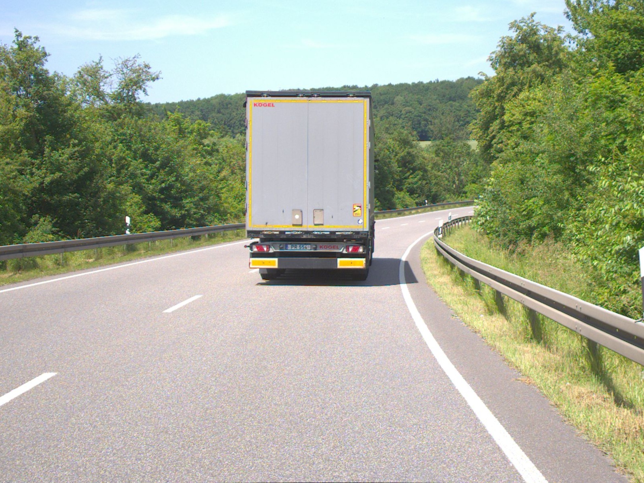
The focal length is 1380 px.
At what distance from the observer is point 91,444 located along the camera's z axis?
29.8 ft

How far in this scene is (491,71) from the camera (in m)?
72.4

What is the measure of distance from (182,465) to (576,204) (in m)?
27.6

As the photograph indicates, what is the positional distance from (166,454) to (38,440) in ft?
3.20

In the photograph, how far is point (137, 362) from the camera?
1410 cm

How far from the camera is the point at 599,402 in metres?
11.1

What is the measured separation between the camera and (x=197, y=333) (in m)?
17.4

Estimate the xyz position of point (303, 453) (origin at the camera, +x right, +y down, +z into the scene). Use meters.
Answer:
(-0.12, 1.35, 8.86)

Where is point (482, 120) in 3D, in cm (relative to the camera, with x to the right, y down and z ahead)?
(857, -643, 7364)

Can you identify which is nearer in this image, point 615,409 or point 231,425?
point 231,425

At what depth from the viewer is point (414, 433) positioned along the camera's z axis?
9.63 m

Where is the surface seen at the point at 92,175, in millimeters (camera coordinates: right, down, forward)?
(-8119, -2313, 48812)

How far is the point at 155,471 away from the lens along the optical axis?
817 cm

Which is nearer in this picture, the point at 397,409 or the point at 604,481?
the point at 604,481

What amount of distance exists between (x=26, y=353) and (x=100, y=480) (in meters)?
7.09

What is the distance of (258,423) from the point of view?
10004mm

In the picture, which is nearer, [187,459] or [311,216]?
[187,459]

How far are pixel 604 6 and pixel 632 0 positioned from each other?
3.91 ft

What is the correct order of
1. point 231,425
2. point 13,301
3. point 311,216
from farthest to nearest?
point 311,216, point 13,301, point 231,425

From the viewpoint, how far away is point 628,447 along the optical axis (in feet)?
28.9

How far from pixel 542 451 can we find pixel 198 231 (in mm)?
45590

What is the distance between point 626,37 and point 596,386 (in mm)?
28886

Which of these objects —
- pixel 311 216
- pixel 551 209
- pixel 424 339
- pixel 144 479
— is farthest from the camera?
pixel 551 209
